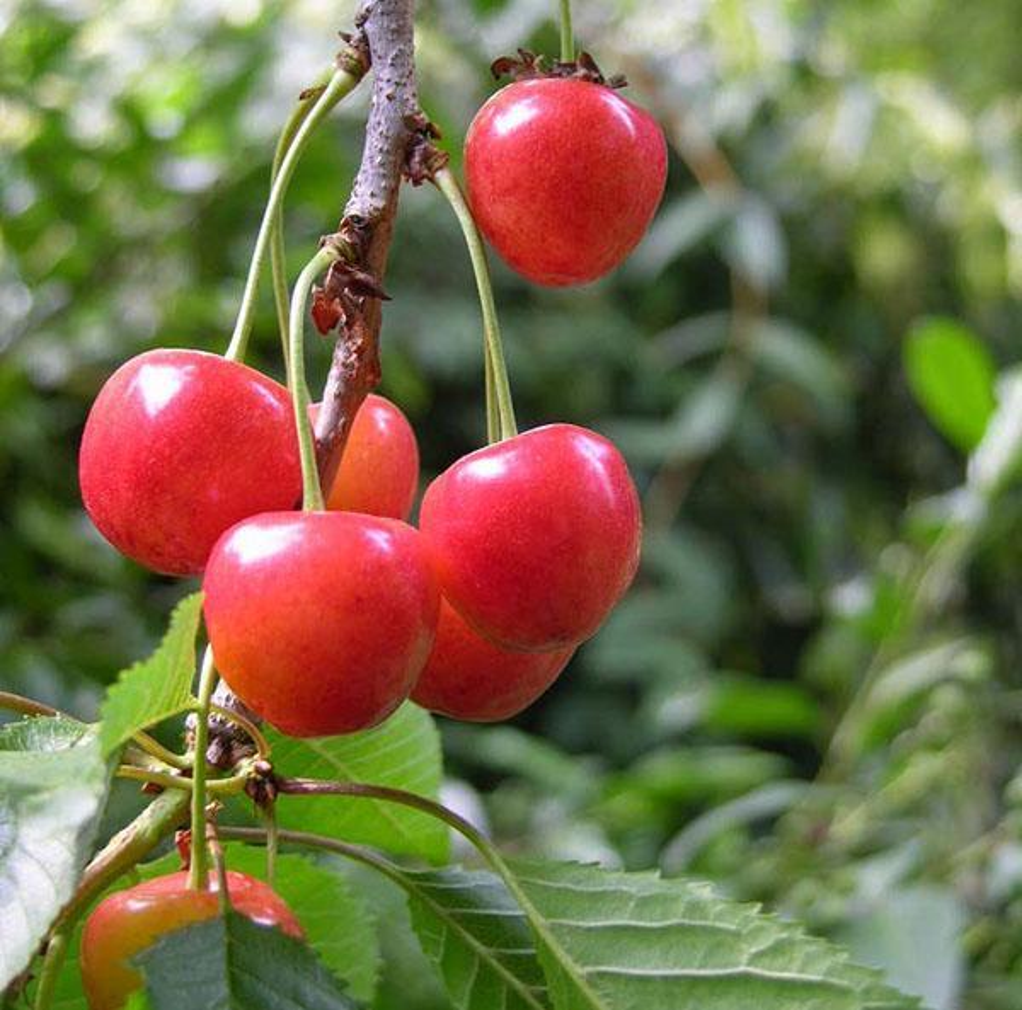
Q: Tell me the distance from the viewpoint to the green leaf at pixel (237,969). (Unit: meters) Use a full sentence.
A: Relative to the camera, the green leaf at pixel (237,969) sits at a depth of 0.229m.
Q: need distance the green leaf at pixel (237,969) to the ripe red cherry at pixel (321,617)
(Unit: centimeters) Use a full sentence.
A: Measured point to point, the green leaf at pixel (237,969) and the ripe red cherry at pixel (321,617) are 3.5cm apart.
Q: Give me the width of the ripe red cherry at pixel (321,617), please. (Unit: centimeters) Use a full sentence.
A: The width of the ripe red cherry at pixel (321,617) is 2.2cm.
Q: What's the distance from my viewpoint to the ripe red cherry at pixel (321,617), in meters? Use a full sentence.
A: The ripe red cherry at pixel (321,617) is at a depth of 0.226m.
